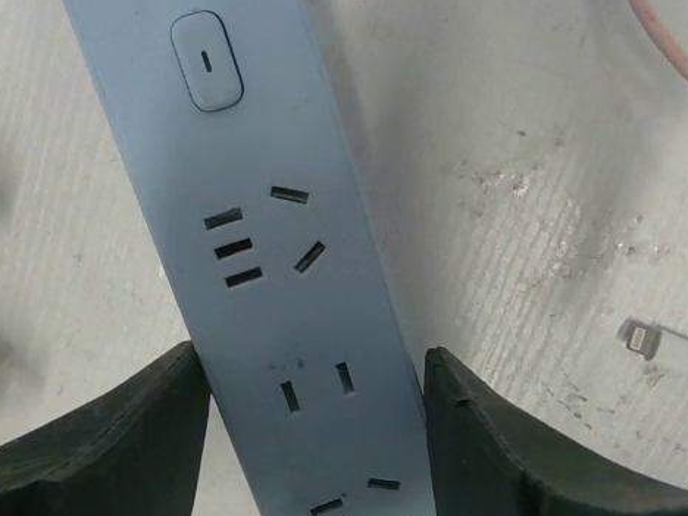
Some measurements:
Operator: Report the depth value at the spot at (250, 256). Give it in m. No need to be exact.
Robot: 0.13 m.
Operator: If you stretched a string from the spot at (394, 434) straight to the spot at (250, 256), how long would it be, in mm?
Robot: 51 mm.
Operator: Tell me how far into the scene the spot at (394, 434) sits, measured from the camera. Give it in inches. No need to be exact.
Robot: 6 in.
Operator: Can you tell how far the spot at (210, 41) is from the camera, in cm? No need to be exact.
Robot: 12 cm.
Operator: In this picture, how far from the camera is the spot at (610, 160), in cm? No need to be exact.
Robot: 15 cm.
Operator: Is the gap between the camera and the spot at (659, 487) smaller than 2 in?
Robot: No.
